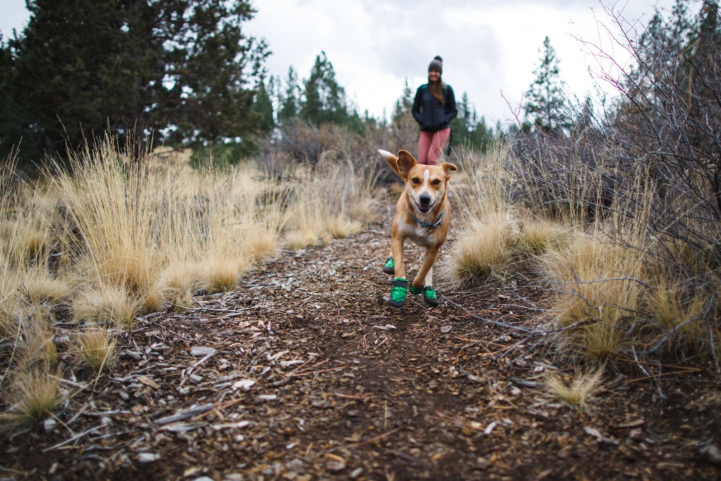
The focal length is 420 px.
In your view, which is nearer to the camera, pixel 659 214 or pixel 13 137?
pixel 659 214

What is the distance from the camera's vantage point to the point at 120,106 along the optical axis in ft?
33.6

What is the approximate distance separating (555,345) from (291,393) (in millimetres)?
1594

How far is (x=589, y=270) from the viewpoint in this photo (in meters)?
2.78

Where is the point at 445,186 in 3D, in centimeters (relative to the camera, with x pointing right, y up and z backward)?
(74, 47, -359)

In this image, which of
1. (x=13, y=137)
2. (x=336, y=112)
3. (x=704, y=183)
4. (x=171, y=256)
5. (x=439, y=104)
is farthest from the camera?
(x=336, y=112)

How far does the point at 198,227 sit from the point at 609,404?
172 inches

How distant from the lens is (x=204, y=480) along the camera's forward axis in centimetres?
172

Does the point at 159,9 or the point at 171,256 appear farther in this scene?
the point at 159,9

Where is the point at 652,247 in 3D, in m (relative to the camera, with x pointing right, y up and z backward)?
(2.03, -0.05, -2.77)

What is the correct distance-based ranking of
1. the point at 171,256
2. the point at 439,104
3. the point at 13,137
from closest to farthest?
the point at 171,256 < the point at 439,104 < the point at 13,137

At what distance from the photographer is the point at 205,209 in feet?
19.3

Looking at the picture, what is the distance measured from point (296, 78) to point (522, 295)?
3891 centimetres

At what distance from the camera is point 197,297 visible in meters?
3.87

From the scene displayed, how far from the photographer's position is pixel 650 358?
220 cm

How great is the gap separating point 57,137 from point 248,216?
859 centimetres

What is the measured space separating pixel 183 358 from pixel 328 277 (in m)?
1.99

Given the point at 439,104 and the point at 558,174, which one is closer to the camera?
the point at 558,174

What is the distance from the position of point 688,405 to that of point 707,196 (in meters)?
1.53

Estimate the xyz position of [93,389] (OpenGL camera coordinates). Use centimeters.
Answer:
(-143, -80, -240)

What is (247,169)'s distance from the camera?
472 inches

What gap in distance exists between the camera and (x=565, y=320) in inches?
99.5

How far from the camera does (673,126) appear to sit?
9.53ft
